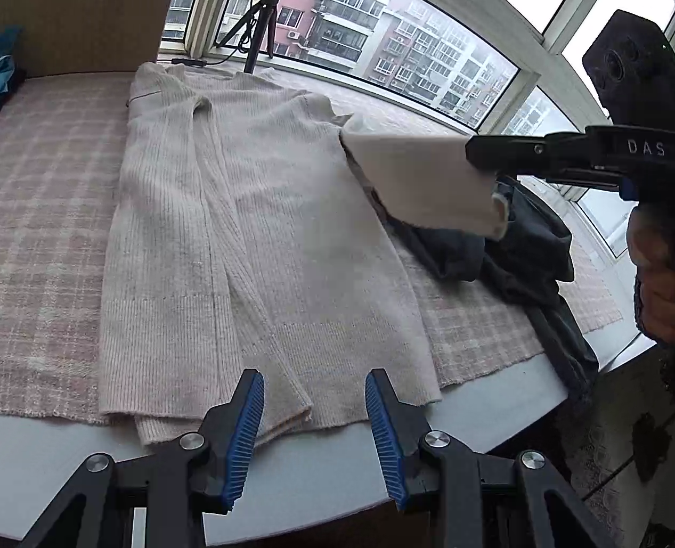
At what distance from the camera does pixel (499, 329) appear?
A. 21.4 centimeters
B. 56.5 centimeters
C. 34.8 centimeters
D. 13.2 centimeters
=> C
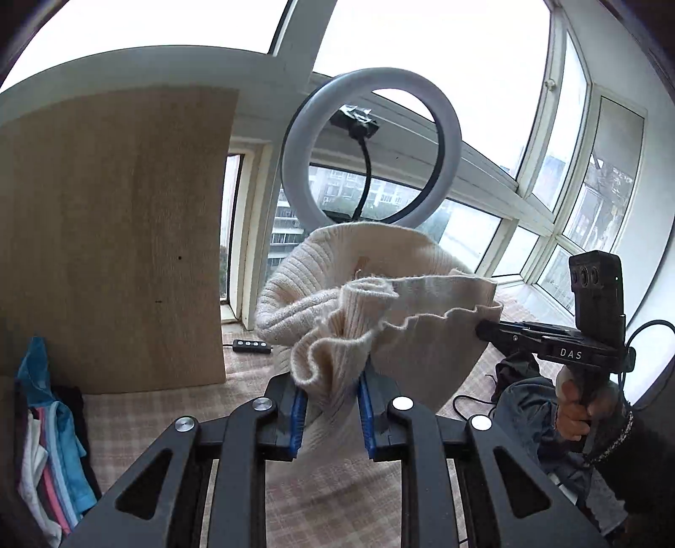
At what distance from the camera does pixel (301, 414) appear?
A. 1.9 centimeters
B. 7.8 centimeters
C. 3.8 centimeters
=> B
